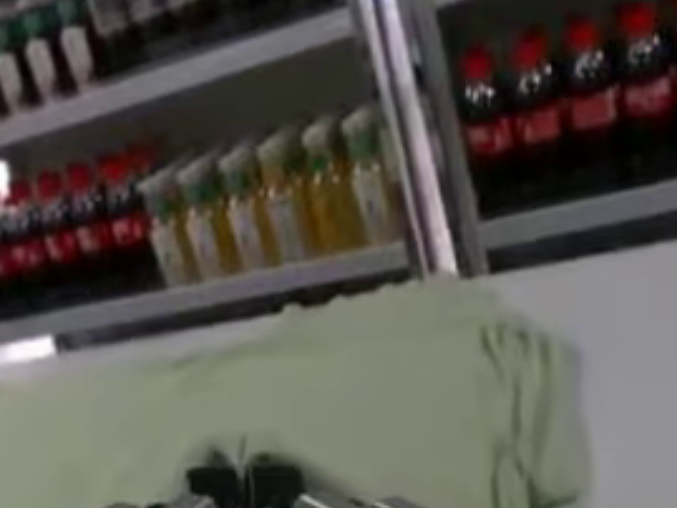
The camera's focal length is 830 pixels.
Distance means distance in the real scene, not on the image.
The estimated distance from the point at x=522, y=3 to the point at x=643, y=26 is 0.3 m.
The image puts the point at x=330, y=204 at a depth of 1.3 m.
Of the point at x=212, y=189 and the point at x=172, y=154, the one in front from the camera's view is the point at x=212, y=189.
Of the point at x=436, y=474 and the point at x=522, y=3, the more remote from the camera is the point at x=522, y=3.
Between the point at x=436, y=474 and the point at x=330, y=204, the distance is 0.9 m.
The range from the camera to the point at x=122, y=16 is 1.4 m.
